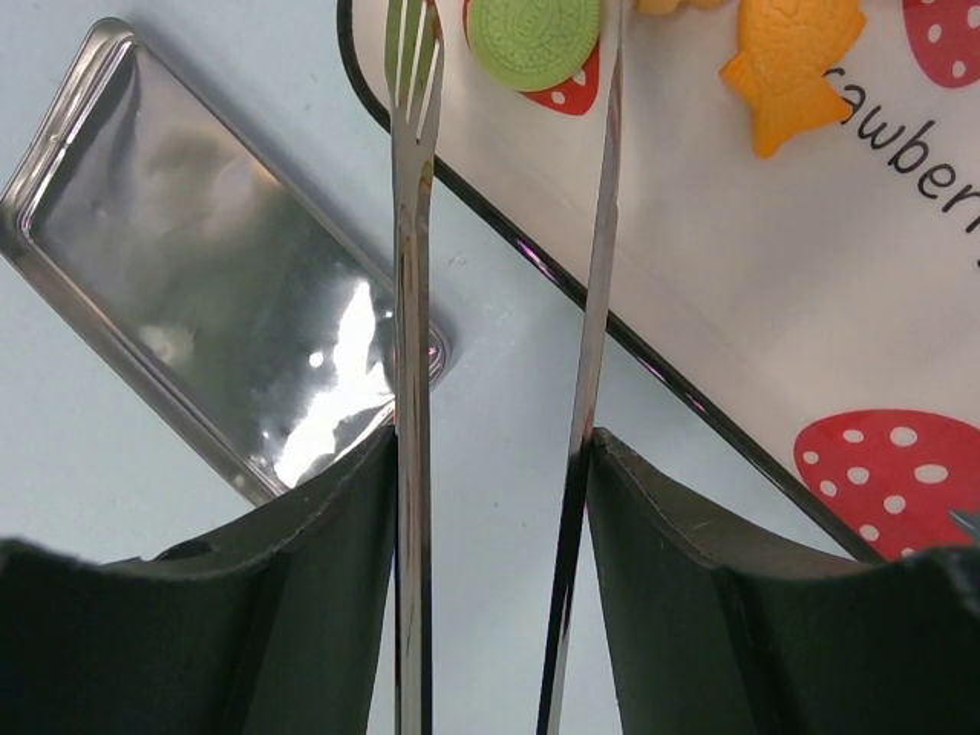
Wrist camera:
Seen through the front of a slide of this image, which side holds the strawberry plate at (798, 290), right or left?
=> Right
A lid slides in horizontally and hides the green round biscuit at (532, 45) only after hiding the orange fish-shaped biscuit at (790, 39). From which side of the image does it enter: right or left?
=> Right
If a divider is placed between the green round biscuit at (532, 45) and the orange fish-shaped biscuit at (790, 39), on which side of it in the image does the green round biscuit at (532, 45) end up, right or left?
=> Left
